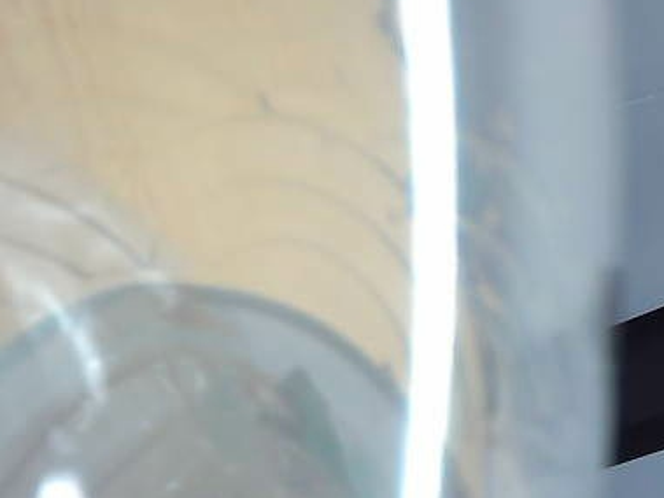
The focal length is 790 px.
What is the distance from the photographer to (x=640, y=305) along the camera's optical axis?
1.734 metres

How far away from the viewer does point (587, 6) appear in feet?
5.045

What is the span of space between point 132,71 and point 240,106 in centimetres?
7.5

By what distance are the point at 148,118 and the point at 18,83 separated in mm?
65

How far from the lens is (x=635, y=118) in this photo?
1637mm

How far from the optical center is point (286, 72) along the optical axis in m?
0.414

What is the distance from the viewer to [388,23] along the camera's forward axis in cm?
55.5

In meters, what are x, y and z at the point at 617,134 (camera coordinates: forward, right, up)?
(1.652, 0.573, 0.230)

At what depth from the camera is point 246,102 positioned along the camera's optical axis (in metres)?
0.376

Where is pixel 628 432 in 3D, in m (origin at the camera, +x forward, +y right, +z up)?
(1.137, 0.414, -0.257)

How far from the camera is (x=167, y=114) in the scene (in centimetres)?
32.2

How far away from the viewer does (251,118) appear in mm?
376

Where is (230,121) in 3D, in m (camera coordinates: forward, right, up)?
(0.361, -0.046, 0.058)

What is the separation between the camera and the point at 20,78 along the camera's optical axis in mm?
252
